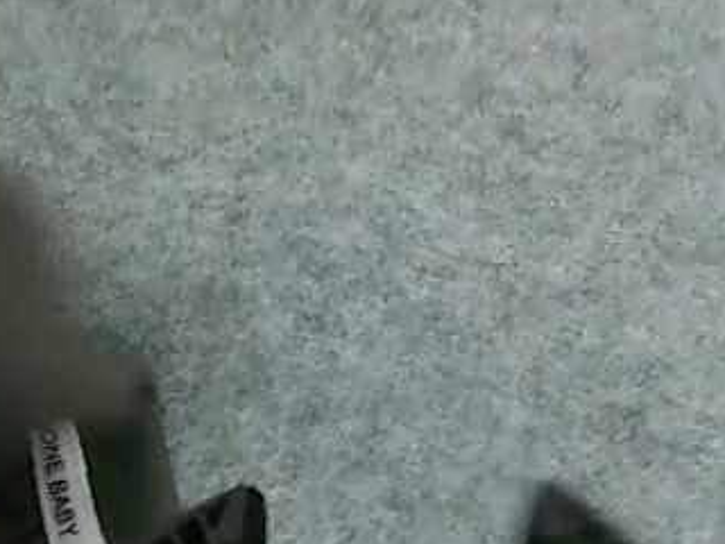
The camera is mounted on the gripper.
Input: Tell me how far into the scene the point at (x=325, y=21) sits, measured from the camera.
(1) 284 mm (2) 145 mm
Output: 1
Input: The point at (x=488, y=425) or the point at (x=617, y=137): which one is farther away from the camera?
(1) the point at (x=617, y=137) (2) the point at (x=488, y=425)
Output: 1
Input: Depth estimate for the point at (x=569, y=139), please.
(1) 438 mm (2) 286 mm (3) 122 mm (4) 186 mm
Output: 2
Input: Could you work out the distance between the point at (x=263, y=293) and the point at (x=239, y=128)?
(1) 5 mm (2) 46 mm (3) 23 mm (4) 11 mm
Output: 2
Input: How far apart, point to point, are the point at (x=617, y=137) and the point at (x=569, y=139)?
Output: 14 mm
